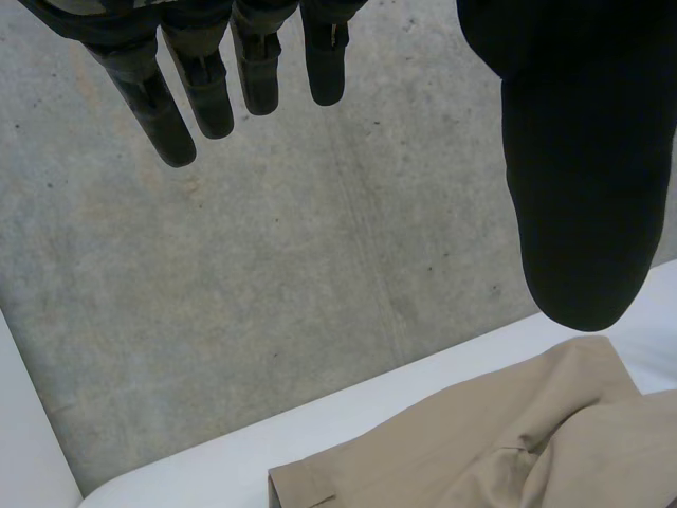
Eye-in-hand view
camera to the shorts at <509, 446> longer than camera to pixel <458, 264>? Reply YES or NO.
NO.
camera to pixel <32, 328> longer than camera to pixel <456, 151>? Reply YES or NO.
NO.
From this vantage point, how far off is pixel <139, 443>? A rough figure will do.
68cm.
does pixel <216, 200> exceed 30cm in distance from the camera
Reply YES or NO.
YES.
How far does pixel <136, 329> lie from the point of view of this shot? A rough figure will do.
66cm.
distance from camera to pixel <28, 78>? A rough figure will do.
60cm.
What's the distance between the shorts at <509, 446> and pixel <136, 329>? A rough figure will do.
56cm.
